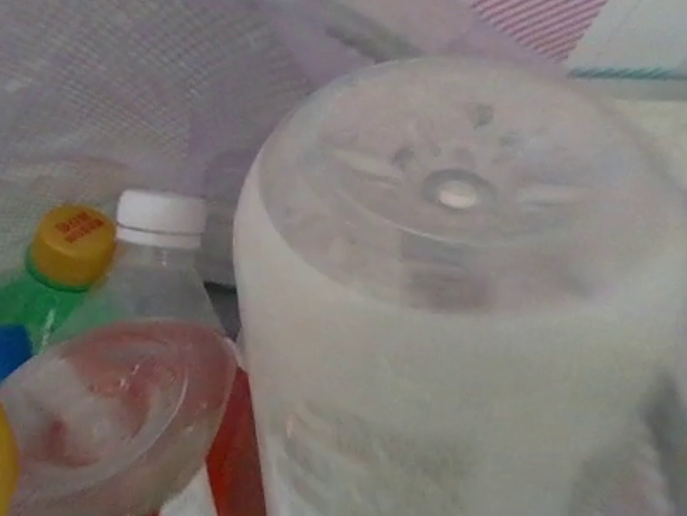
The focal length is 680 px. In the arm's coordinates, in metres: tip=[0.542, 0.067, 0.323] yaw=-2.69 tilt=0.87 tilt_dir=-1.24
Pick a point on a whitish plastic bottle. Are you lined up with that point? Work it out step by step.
Whitish plastic bottle: at (461, 333)
Where the gripper would land if lowered vertically: (351, 434)
Gap right in the picture: about 0.012 m
Gap up in the picture: about 0.011 m
Picture right, in the arm's axes = (cos(yaw), sin(yaw)) = (cos(-2.69), sin(-2.69)) = (-0.900, -0.436)
Picture up, in the arm's axes = (-sin(yaw), cos(yaw)) = (0.436, -0.900)
Move = gap right * picture right + gap up * picture up = 0.012 * (-0.900, -0.436) + 0.011 * (0.436, -0.900) = (-0.006, -0.015) m
Target = tip + move = (0.542, 0.067) + (-0.006, -0.015) = (0.536, 0.052) m
Distance to move = sqrt((-0.006)^2 + (-0.015)^2) = 0.016 m
Lined up (within 0.02 m)? 0.016 < 0.02, so yes
